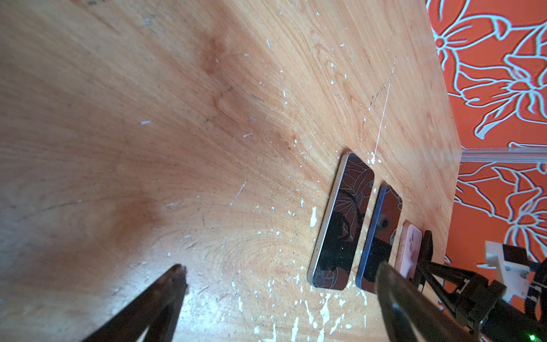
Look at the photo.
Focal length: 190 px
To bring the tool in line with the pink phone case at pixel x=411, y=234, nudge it right.
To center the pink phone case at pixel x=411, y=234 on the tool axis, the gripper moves 252 mm right and 182 mm down.
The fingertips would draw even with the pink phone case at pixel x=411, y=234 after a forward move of 203 mm.
